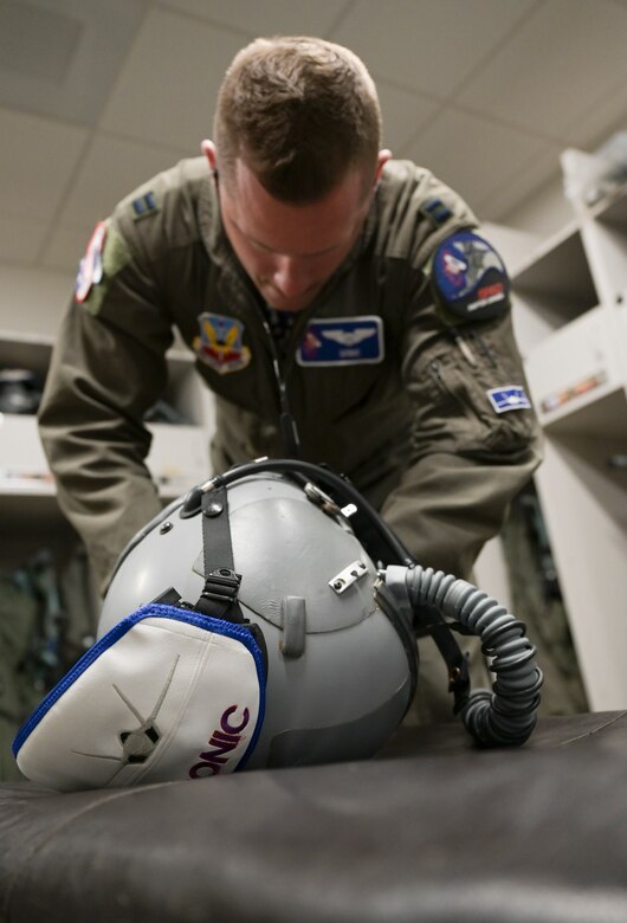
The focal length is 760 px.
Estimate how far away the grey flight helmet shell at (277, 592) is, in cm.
59.8
